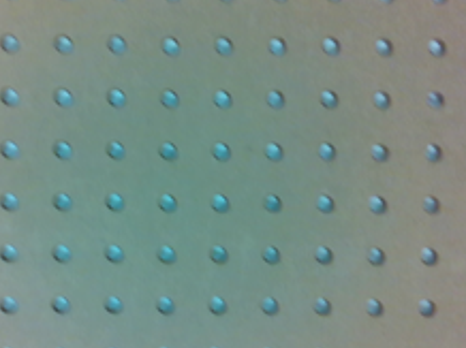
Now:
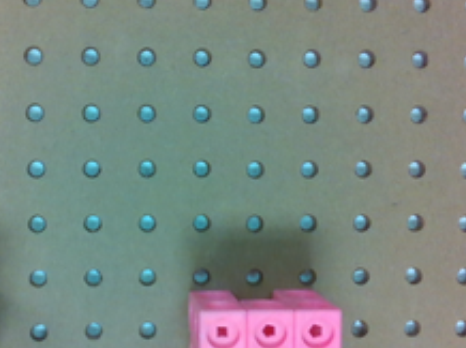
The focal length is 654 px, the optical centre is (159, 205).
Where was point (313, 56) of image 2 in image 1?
[430, 255]
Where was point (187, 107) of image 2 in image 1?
[309, 302]
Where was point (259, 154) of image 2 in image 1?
[378, 347]
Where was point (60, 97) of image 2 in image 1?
[190, 292]
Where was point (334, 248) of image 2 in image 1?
out of view
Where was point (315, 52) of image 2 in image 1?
[432, 251]
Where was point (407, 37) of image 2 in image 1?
out of view
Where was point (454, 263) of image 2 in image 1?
out of view
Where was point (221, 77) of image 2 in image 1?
[341, 274]
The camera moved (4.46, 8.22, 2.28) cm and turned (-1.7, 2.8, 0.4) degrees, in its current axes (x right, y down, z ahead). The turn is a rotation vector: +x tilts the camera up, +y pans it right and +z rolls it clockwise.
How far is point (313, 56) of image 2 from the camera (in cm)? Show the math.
Match in image 1: (430, 255)
Lens distortion: small
With the camera's turn undone = (430, 255) rotated by (1.7, -2.8, -0.4) degrees = (393, 233)
Parallax in y = 233 − 56 = 177 px
Pixels from centre = 233 − 205 = 28 px
Depth = (focal length × move down − pixels from centre × move ahead) / parallax = (654 × 8.22 − 28 × 2.28) / 177 = (5375.88 − 63.84) / 177 = 5312.04 / 177 = 30.0 cm
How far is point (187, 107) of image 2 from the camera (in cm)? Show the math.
Match in image 1: (309, 302)
Lens distortion: small
With the camera's turn undone = (309, 302) rotated by (1.7, -2.8, -0.4) degrees = (276, 280)
Parallax in y = 280 − 107 = 173 px
Pixels from centre = 280 − 205 = 75 px
Depth = (focal length × move down − pixels from centre × move ahead) / parallax = (654 × 8.22 − 75 × 2.28) / 173 = (5375.88 − 171) / 173 = 5204.88 / 173 = 30.1 cm
